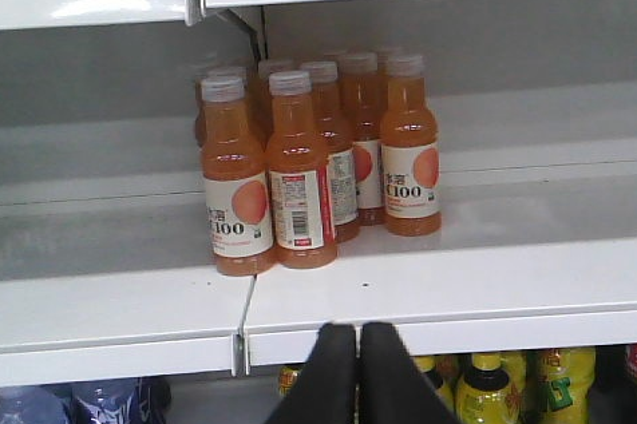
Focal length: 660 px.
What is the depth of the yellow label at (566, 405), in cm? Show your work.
Actual size ≈ 5.3 cm
Opposite edges: (539, 405), (586, 405)
Size in the image = 586 - 539 = 47 px
Distance from the camera = focal length × actual size / size in the image = 660 × 5.3 / 47 = 74.4 cm
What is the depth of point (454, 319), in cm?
57.6
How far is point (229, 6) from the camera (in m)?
0.46
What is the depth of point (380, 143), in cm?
73.0
